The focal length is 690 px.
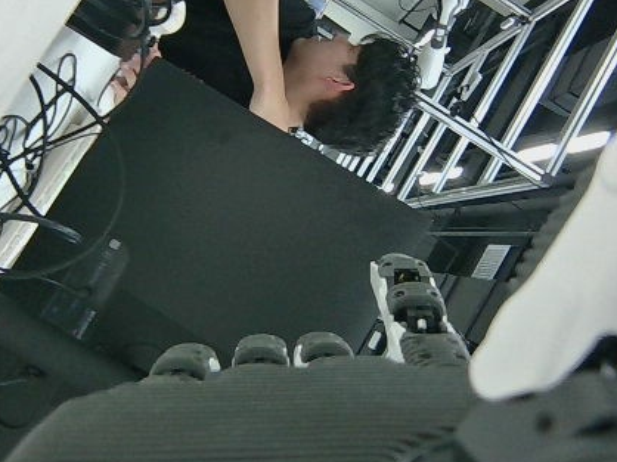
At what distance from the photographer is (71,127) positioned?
0.89 metres

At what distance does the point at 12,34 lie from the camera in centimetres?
38.7

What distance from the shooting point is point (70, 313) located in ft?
2.04

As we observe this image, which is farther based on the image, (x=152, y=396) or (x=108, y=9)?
(x=108, y=9)

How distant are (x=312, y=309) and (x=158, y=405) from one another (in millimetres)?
550

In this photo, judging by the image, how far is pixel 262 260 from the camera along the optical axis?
0.63 m

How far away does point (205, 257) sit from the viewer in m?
0.63

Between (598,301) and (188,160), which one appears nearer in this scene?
(598,301)

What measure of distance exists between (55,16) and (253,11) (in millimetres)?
779

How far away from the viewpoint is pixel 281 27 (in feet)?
4.22

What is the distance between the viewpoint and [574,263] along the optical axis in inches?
3.21

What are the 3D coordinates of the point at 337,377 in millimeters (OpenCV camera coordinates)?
(4, 20, 97)

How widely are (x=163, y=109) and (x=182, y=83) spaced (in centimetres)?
3.2

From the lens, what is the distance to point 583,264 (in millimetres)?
81

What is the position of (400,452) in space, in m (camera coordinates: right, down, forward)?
(0.011, 0.026, 0.082)

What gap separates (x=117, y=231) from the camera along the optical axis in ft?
2.07

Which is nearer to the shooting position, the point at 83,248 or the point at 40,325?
the point at 40,325

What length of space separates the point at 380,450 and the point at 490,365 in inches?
0.69

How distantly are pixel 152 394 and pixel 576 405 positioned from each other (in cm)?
5.1

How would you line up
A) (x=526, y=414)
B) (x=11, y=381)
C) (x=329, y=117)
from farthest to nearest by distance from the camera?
(x=329, y=117) → (x=11, y=381) → (x=526, y=414)

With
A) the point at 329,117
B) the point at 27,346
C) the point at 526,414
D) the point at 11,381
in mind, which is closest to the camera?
the point at 526,414

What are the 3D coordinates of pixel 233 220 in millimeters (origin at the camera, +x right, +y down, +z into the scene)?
(-70, -10, 636)

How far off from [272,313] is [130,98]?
9.65 inches
